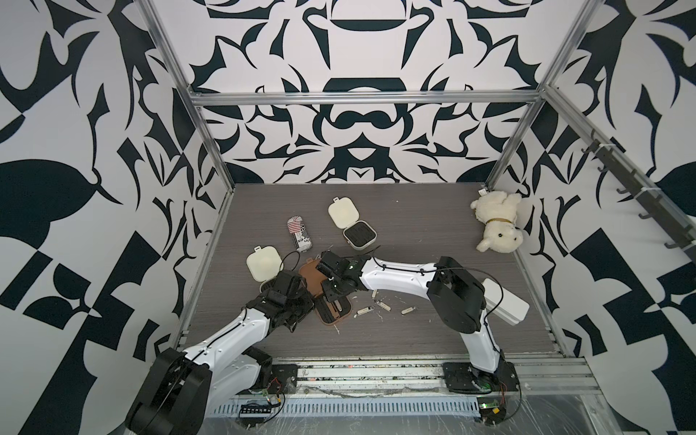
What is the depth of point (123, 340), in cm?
67.4
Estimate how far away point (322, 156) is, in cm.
115.3
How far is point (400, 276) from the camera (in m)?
0.575
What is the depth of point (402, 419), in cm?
70.0
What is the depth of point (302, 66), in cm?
88.0
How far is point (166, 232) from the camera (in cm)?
86.6
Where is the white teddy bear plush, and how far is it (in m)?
(498, 210), 1.030 m
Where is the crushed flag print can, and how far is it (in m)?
(303, 241), 1.000 m
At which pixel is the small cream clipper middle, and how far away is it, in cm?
(388, 307), 88.0 cm
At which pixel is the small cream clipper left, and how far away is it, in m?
(366, 310), 0.877 m
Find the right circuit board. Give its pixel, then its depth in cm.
(492, 412), 71.6 cm
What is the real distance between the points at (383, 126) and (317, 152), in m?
0.291
